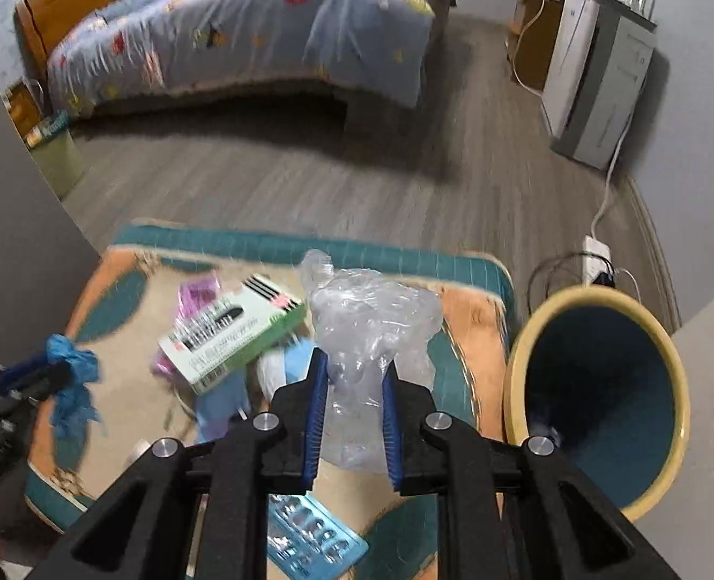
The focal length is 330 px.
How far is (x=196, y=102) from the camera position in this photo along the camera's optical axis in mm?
943

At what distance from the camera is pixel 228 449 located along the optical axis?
2.64 inches

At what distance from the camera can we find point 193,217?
738 mm

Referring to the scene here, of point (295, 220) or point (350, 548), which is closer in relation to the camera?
point (350, 548)

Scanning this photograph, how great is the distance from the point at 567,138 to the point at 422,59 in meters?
0.598

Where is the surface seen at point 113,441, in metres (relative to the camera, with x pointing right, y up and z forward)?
(-0.250, -0.159, 0.245)

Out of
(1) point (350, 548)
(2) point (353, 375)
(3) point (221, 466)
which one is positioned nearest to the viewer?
(3) point (221, 466)

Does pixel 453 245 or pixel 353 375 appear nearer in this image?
pixel 353 375

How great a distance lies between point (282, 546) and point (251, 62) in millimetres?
1035

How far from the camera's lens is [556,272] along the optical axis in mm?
640

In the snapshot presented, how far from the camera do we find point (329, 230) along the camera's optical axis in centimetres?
70.4

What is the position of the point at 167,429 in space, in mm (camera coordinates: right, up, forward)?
(-182, -136, 261)

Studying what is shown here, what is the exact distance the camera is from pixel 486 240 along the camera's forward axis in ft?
2.252

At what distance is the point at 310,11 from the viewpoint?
600 millimetres

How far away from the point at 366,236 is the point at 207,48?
0.787 meters

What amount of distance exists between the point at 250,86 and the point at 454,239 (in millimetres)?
757

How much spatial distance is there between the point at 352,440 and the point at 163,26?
129.3 cm

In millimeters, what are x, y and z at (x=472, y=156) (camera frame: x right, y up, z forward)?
(336, 383, 860)

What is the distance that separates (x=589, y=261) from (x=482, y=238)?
27.0 centimetres

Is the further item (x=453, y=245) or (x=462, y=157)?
(x=462, y=157)

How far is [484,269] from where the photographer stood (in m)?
0.342

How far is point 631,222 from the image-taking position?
0.734 m

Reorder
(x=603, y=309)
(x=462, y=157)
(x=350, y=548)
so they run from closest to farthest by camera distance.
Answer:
(x=350, y=548)
(x=603, y=309)
(x=462, y=157)
